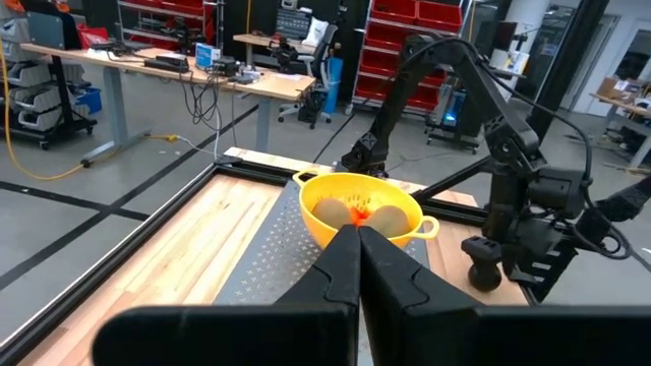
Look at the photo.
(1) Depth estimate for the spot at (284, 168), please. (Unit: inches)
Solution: 37 in
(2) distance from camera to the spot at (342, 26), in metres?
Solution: 4.37 m
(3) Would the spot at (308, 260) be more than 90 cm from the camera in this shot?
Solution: Nope
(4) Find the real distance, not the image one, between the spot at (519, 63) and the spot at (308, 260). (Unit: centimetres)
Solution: 402 cm
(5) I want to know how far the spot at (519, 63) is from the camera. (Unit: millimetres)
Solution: 3530 mm
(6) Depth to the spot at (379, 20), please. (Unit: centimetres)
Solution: 425 cm
